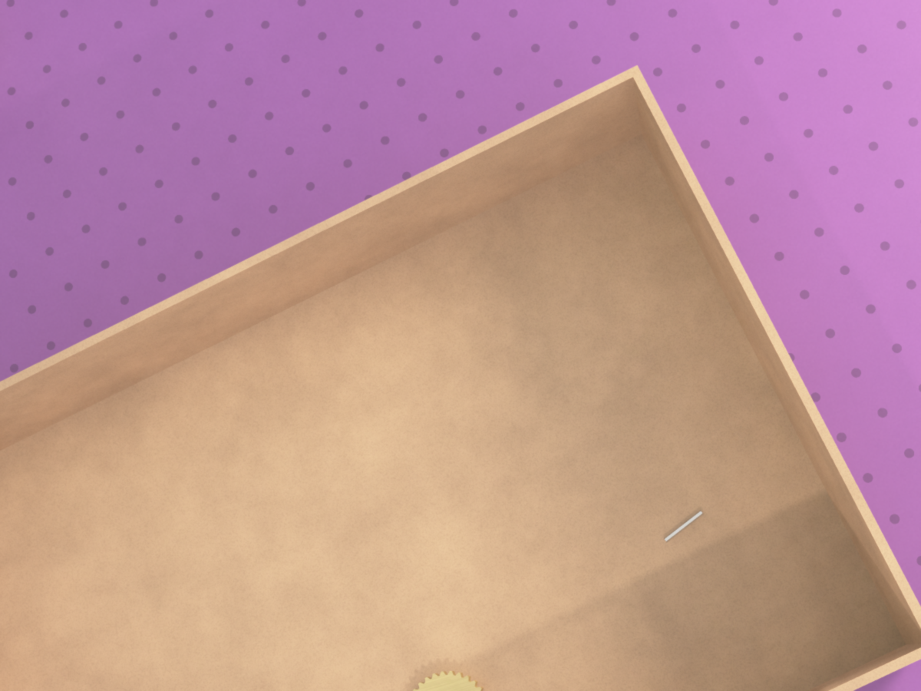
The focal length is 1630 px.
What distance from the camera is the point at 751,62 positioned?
114.5 centimetres

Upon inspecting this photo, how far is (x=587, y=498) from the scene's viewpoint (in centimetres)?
110.4

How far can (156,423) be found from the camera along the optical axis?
1161mm

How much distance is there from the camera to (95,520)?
1154mm

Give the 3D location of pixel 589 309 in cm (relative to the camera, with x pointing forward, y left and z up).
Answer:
(112.8, -8.9, 2.5)

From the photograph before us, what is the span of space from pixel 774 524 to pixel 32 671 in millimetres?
522

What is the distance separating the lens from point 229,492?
45.00 inches

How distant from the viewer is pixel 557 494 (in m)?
1.11

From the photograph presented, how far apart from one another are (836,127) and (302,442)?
0.43m

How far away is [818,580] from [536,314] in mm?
261

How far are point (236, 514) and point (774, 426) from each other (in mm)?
376

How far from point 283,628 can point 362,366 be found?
189 mm

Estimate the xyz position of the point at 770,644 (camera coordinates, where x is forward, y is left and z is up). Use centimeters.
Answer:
(106.8, -20.3, -19.6)

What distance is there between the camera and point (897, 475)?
107.8 centimetres

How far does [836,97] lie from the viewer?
113.1 centimetres

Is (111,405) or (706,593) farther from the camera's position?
(111,405)

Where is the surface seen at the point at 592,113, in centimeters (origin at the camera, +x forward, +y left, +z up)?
(106.0, -8.6, 15.1)

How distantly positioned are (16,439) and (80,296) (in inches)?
4.44

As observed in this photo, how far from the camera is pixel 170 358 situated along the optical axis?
1149 mm

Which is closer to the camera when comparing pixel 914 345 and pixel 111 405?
pixel 914 345
